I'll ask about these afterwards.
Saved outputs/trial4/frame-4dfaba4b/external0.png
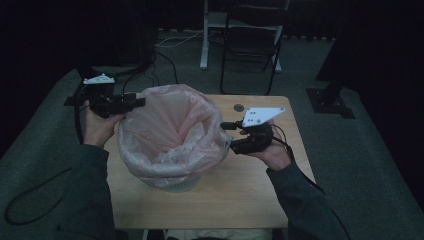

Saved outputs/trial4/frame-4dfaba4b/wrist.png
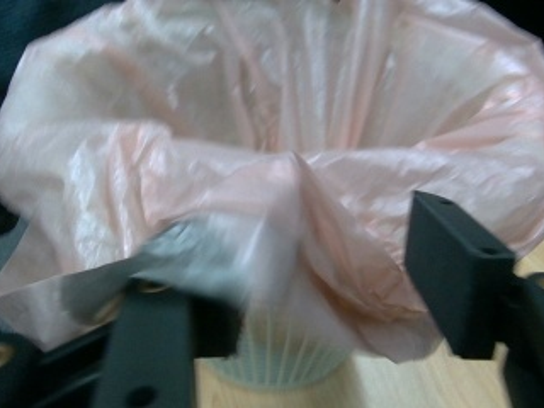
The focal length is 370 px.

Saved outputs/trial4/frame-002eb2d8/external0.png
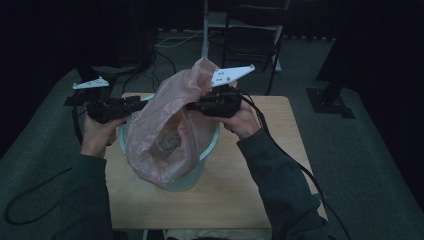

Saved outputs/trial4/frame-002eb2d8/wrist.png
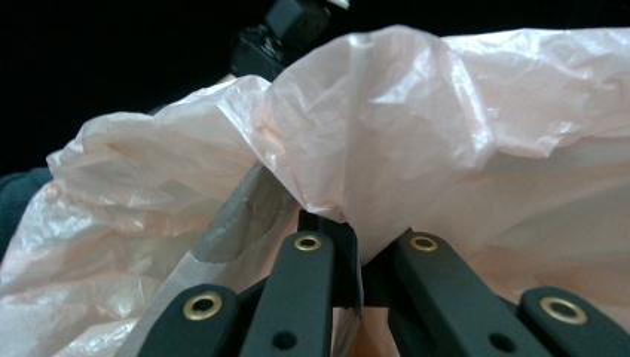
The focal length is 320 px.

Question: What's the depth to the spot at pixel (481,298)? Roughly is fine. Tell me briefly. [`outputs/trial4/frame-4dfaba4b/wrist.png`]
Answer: About 73 mm from the camera.

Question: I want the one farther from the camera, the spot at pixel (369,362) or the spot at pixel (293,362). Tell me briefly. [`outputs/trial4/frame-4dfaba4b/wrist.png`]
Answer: Looks like the spot at pixel (369,362).

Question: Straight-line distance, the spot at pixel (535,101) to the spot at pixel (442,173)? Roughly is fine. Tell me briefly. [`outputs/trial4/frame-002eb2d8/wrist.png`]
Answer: Somewhere around 30 mm.

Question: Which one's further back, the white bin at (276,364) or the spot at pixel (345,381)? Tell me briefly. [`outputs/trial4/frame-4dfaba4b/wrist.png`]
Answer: The spot at pixel (345,381) is further away.

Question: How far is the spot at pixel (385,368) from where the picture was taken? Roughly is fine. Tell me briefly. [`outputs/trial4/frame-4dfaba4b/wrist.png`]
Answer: It's roughly 343 mm from the lens.

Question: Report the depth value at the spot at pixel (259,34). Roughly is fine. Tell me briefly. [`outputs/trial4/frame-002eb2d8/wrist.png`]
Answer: 248 mm or so.

